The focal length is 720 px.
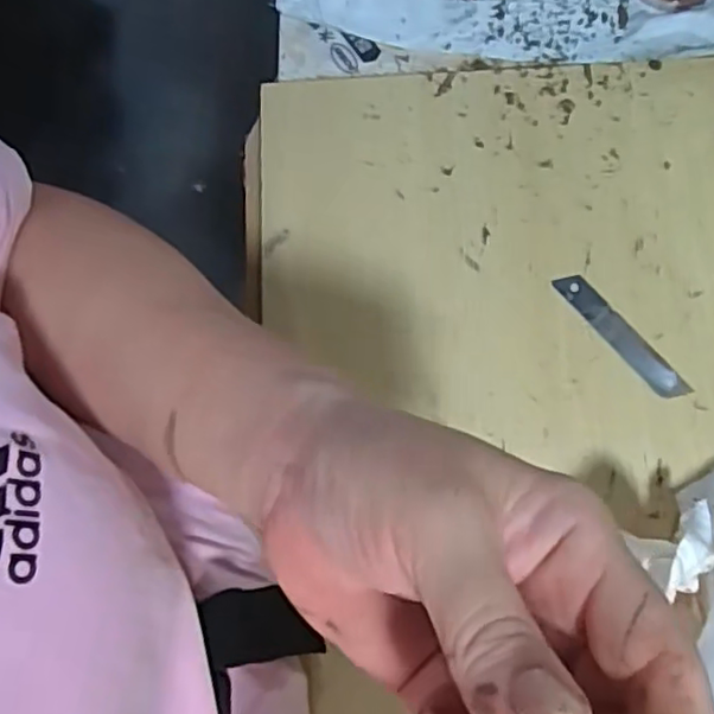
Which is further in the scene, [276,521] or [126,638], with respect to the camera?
[126,638]

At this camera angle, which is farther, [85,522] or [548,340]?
[548,340]

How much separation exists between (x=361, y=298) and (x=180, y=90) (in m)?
1.299

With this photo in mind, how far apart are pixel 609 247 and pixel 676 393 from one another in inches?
3.82

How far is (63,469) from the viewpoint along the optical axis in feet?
0.780

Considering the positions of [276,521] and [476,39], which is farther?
[476,39]

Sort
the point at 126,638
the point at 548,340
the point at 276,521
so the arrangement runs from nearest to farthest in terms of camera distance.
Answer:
the point at 276,521 → the point at 126,638 → the point at 548,340

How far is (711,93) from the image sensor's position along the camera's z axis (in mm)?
423

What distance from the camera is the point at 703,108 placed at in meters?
0.423

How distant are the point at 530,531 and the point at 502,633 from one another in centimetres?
3.4

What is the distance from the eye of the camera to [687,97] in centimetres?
42.4

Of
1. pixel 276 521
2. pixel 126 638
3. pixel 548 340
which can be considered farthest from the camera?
pixel 548 340

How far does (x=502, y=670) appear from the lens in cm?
15.3

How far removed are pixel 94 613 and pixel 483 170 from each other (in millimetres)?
326

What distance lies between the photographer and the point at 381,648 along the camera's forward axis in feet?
0.698

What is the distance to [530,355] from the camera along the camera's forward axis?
0.424m

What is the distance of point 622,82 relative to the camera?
0.436 m

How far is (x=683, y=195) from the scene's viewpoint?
0.423m

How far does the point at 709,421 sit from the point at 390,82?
291 millimetres

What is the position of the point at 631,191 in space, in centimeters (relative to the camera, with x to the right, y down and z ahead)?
(17.6, -10.6, 42.6)

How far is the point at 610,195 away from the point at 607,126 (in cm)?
4.8

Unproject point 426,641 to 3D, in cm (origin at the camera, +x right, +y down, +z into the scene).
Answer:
(2.1, 7.7, 20.9)

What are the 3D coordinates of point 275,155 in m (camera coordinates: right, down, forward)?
(-0.050, -0.133, 0.461)
